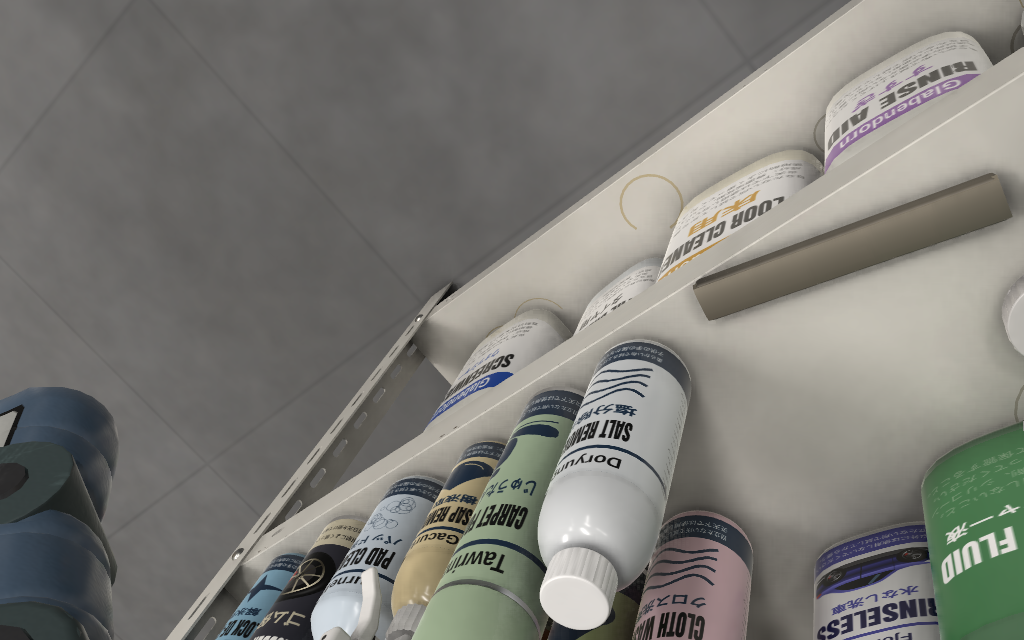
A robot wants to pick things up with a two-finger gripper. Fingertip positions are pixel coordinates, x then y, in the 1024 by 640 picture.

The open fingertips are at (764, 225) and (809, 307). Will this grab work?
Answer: Yes

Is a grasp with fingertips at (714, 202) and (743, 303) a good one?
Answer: No

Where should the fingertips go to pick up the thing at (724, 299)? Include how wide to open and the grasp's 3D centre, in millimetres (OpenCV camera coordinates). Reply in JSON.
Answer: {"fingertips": [[824, 210], [857, 284]], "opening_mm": 46, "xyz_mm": [174, -38, 508]}

